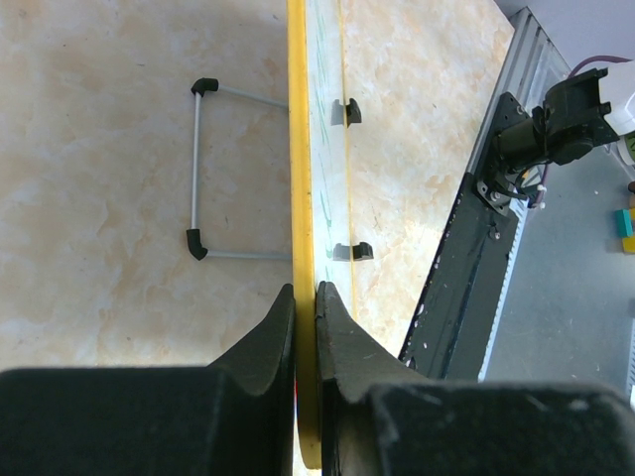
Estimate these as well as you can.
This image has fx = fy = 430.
Prompt: Along the viewing direction, how far away is pixel (374, 244) (centimetres)?
Response: 46.0 cm

Prompt: Now determine: pixel (181, 65) or pixel (43, 155), which is farther from the camera?
Response: pixel (181, 65)

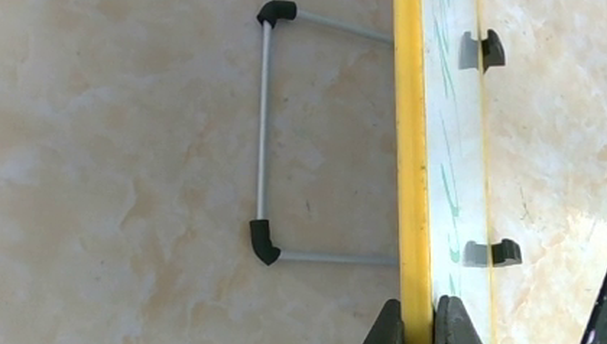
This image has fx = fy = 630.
Prompt: Along the viewing direction, how far away is pixel (152, 71) (centimetres)?
Response: 36.2 cm

Prompt: Now determine: pixel (606, 231) or pixel (70, 10), which is farther from the camera?
Response: pixel (606, 231)

